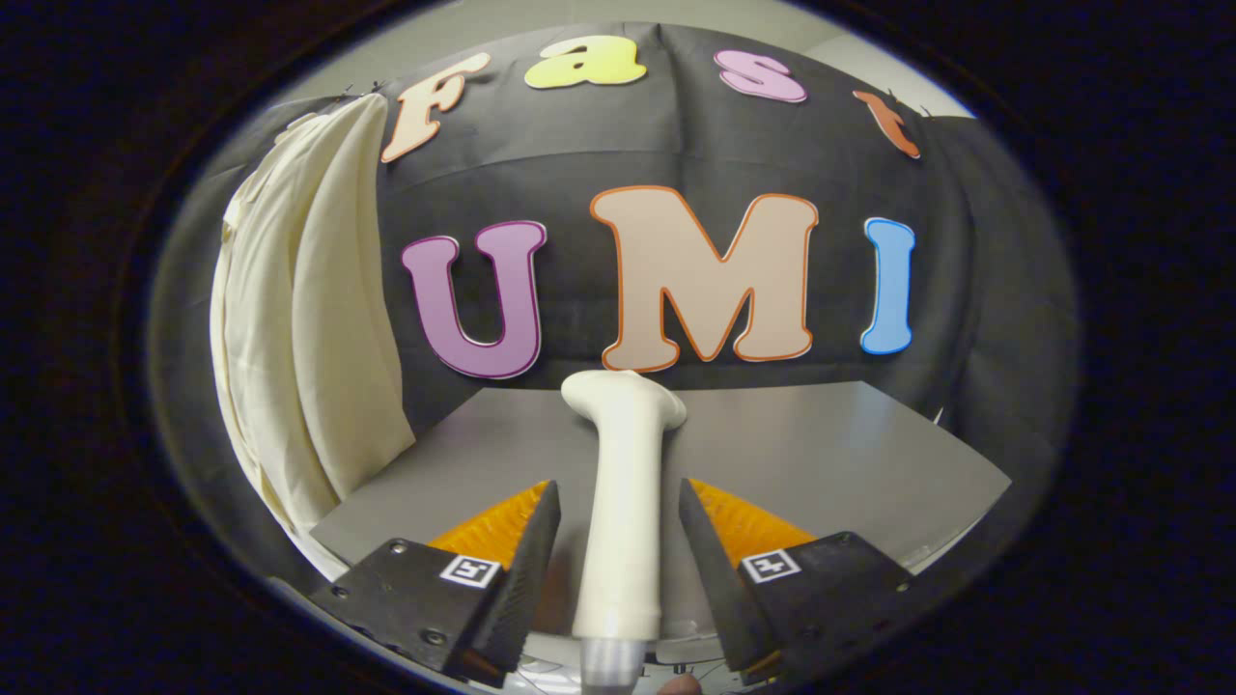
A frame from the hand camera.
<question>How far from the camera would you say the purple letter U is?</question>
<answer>16.8 in</answer>
